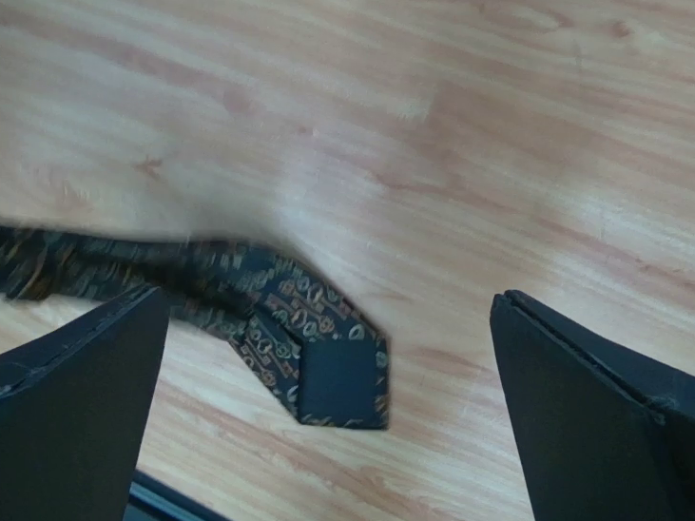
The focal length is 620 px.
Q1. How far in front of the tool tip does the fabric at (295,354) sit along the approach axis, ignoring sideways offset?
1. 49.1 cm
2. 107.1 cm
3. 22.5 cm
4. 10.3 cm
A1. 4.

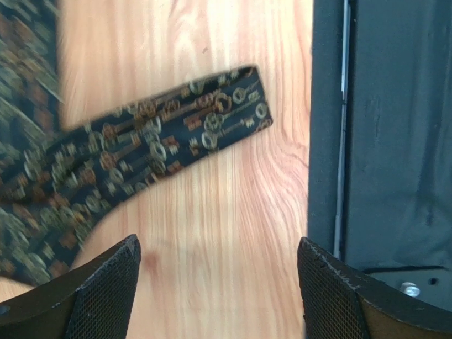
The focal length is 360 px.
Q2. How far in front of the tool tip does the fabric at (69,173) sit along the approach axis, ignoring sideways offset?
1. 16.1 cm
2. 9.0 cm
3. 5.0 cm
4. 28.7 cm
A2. 2.

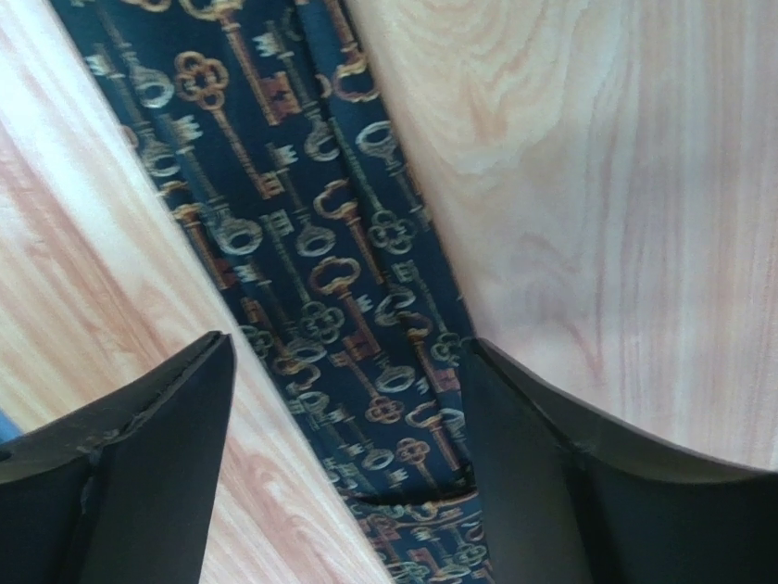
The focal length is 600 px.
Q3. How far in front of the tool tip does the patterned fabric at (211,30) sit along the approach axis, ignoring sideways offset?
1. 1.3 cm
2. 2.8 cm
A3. 2.

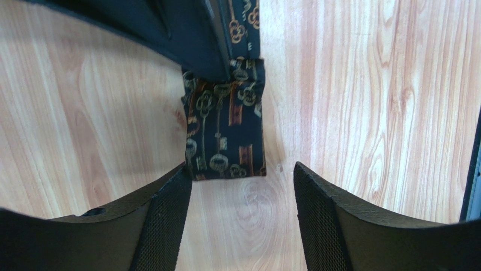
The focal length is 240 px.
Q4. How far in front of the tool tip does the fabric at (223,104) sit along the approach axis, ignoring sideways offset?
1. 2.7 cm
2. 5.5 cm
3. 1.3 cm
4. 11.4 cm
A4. 3.

